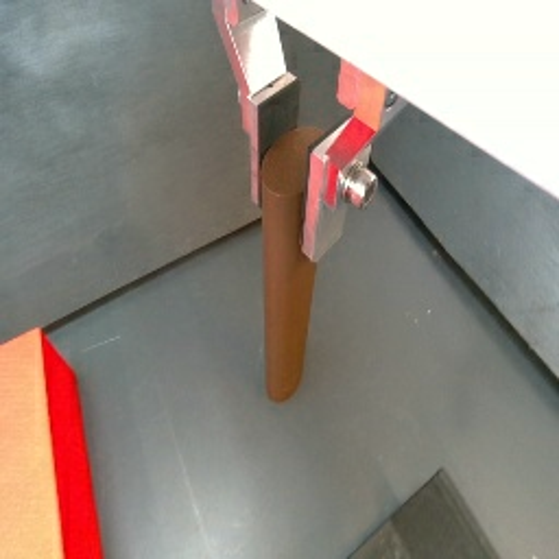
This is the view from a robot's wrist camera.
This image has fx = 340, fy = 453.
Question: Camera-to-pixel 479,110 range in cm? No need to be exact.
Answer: 6 cm

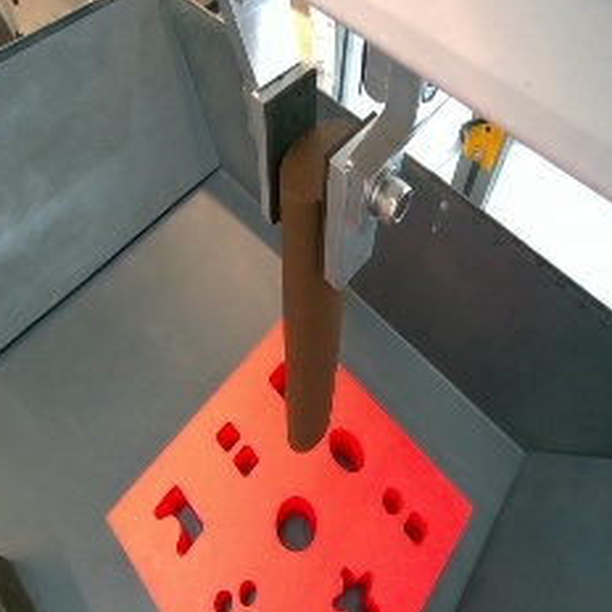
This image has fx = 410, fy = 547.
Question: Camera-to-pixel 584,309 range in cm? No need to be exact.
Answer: 36 cm

